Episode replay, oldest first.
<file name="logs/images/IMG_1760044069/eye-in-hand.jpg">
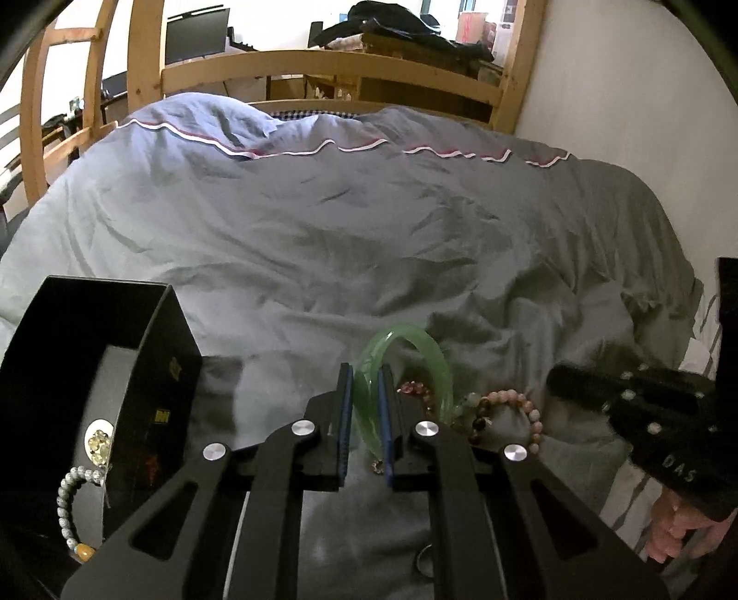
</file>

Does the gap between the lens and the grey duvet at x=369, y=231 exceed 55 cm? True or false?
false

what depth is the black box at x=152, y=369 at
roughly 9.7 cm

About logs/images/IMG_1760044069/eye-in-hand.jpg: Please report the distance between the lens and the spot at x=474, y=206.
roughly 28.4 cm

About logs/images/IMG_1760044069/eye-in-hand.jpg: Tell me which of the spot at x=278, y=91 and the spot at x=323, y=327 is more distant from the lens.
the spot at x=278, y=91

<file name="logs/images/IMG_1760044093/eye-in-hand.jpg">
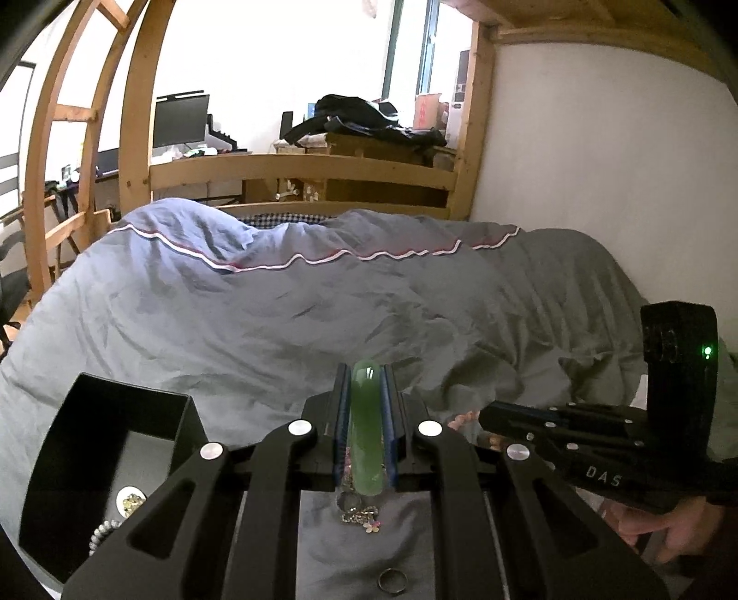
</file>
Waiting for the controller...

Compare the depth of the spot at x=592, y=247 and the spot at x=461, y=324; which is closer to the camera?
the spot at x=461, y=324

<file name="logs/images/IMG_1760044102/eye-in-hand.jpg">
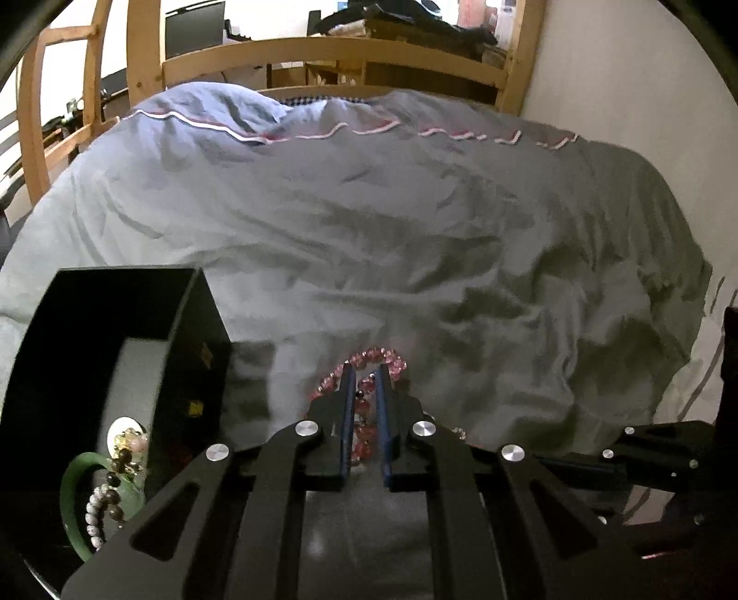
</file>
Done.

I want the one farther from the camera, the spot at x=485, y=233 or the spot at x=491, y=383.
the spot at x=485, y=233

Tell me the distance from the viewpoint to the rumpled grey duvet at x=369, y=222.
roughly 22.5 cm

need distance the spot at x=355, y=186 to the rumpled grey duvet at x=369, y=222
roughly 5.7 cm

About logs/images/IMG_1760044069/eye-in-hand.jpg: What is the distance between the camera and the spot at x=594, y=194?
roughly 40.9 cm

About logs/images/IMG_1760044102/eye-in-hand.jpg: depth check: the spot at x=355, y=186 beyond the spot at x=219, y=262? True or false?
true

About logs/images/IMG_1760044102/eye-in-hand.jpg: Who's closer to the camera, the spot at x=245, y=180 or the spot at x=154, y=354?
the spot at x=154, y=354

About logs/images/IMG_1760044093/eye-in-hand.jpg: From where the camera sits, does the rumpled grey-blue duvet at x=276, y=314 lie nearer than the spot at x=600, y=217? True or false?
true

